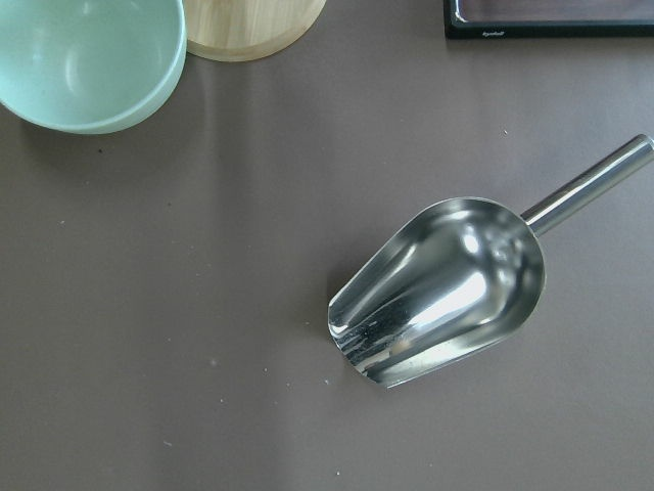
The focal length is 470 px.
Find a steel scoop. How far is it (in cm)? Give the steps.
Location: (455, 281)
Opposite edges: (475, 198), (526, 317)
Span in the image = sqrt((526 - 475)^2 + (317 - 198)^2) = 129 px
True span ≈ 8.2 cm
Depth = focal length * true span / span in the image = 470 * 8.2 / 129 = 29.9 cm
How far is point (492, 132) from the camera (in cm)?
35.2
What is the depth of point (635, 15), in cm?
35.3
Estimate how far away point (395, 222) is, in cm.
34.6
